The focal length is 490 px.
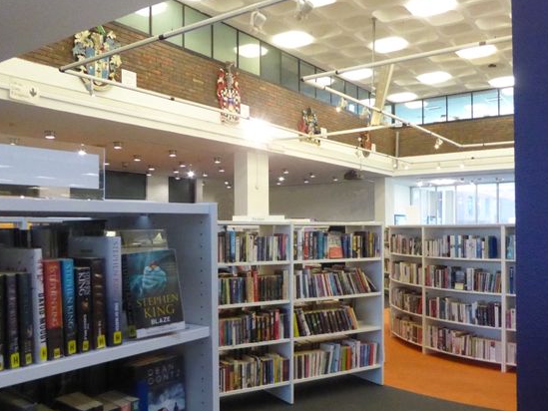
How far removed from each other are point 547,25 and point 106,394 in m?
1.79

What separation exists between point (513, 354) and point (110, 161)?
912cm

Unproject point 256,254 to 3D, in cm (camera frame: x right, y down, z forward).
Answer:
(-19, 52, 513)

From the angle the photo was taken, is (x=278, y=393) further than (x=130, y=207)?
Yes

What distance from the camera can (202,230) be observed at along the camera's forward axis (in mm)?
1711

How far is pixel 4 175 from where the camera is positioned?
1.37 m

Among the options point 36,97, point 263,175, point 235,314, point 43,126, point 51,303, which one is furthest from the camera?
point 263,175

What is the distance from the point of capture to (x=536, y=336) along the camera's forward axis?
1501 millimetres

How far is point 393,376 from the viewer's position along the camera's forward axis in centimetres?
621

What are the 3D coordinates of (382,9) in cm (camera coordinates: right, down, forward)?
(208, -373, 950)

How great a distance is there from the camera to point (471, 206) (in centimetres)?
1603

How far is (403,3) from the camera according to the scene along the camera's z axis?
30.0ft

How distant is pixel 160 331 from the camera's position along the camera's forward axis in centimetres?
153

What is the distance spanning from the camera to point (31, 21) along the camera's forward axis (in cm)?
406

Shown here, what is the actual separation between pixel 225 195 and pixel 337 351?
13597 mm

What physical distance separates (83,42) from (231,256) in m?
4.42

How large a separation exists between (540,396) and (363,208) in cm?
1471

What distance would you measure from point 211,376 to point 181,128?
7168 mm

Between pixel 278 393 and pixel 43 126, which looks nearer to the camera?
pixel 278 393

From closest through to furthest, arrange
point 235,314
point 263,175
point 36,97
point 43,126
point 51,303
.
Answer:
point 51,303, point 235,314, point 36,97, point 43,126, point 263,175

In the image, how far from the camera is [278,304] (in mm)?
5246

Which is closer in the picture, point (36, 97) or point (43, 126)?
point (36, 97)

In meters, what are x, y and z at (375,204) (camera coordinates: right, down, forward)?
(3.25, -0.04, 15.63)
